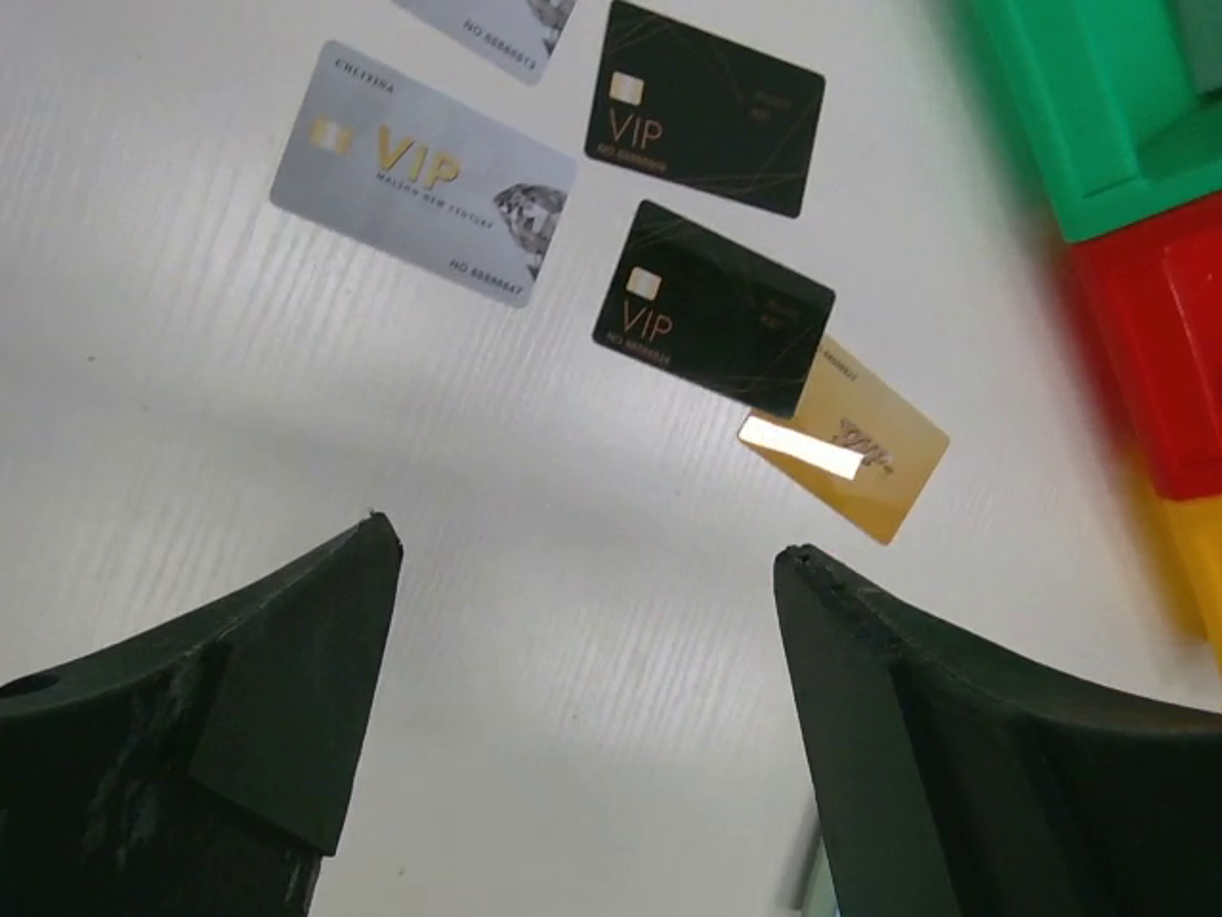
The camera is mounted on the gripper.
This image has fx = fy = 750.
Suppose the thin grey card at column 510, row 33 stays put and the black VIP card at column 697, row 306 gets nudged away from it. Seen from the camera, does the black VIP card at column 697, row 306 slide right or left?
right
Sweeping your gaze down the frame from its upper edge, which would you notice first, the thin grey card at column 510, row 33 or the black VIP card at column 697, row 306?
the thin grey card
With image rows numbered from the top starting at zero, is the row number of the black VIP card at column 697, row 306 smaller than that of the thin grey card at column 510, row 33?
no
